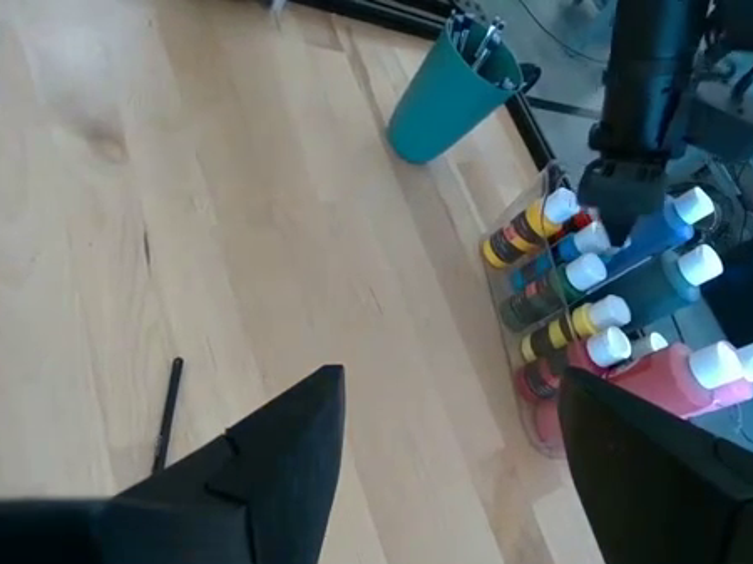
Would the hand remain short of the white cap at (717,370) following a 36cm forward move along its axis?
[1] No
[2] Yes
1
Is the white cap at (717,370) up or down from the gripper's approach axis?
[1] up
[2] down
2
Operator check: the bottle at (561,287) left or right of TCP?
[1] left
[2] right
2
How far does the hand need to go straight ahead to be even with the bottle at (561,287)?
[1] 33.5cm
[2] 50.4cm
1
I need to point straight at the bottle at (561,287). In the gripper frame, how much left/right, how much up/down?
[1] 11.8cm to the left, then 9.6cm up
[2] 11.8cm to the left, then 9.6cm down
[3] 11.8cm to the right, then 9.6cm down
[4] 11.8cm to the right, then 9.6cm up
3
